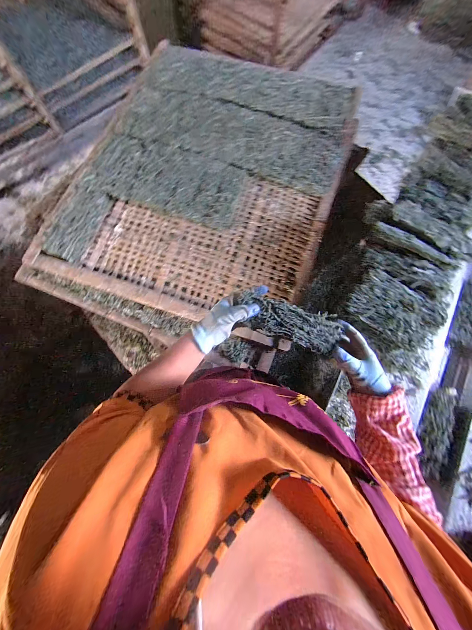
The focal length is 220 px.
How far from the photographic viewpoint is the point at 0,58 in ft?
4.499

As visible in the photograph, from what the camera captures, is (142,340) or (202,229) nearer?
(202,229)

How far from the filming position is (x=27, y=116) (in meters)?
1.644

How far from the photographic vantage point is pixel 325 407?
54.7cm

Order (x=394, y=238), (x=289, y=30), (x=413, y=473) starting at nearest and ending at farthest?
(x=413, y=473), (x=394, y=238), (x=289, y=30)

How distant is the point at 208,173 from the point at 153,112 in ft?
1.063

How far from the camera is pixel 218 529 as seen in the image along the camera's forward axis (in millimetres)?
154

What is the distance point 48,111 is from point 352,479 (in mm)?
2736

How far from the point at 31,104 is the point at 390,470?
2784mm

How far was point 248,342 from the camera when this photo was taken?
0.629 metres

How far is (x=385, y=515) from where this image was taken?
0.714 feet

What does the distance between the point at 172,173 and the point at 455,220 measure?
829mm

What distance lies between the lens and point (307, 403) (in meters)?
0.329

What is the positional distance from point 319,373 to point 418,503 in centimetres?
27.4

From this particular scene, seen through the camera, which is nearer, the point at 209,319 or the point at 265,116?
the point at 209,319

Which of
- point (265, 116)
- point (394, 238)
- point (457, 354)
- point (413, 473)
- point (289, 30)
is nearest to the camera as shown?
point (413, 473)

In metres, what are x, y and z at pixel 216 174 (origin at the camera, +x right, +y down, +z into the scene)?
(-0.058, -0.421, 0.663)

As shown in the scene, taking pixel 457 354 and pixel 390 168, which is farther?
pixel 390 168

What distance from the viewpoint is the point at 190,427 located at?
227 mm

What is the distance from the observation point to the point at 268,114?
73.8cm

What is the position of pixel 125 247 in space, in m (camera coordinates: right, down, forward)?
(-0.317, -0.194, 0.633)

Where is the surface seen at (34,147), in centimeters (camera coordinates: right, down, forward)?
(-162.7, -134.9, 178.1)

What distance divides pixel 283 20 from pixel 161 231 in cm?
233.2
